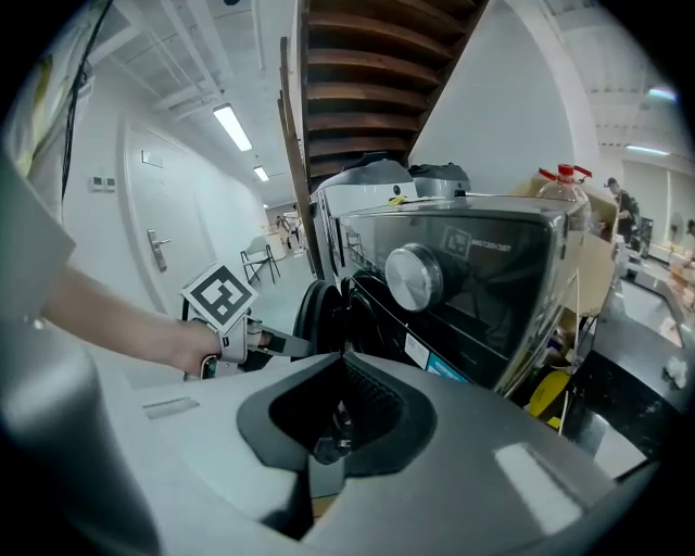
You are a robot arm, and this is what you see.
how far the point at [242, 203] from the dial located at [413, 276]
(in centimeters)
approx 391.4 cm
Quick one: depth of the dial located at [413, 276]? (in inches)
Maybe 5.2 in.
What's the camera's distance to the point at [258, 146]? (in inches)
I'd say 92.2 in.
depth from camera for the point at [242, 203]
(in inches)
Maybe 117.3 in.
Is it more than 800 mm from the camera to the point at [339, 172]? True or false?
True.
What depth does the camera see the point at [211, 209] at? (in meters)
About 1.818 m.
